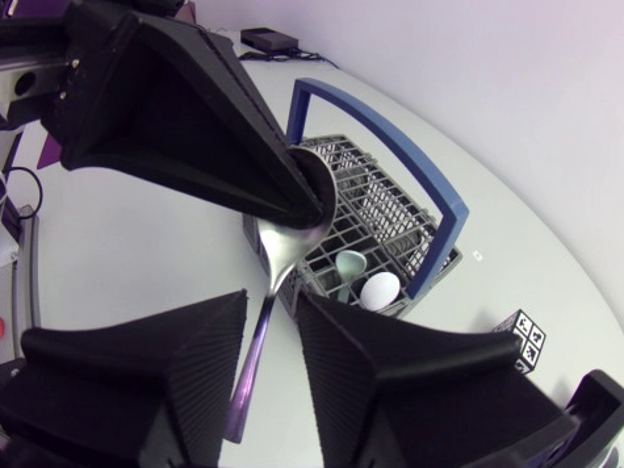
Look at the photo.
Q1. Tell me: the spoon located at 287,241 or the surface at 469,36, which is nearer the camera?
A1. The spoon located at 287,241.

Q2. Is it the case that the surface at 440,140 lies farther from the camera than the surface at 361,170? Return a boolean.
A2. True

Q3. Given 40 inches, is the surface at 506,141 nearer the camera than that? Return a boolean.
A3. True

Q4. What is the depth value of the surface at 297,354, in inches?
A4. 12.1 inches.

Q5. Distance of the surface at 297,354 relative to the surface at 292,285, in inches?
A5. 3.0 inches.

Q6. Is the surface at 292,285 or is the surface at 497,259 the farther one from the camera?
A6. The surface at 497,259.

